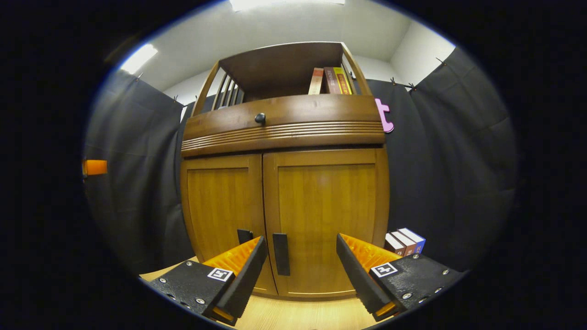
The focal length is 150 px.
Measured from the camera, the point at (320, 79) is 0.491 meters away.
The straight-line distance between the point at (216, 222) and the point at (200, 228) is 0.074 meters.
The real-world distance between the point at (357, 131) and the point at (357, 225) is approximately 0.240 meters.
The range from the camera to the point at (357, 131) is 0.299 meters.
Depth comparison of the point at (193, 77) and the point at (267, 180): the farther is the point at (193, 77).
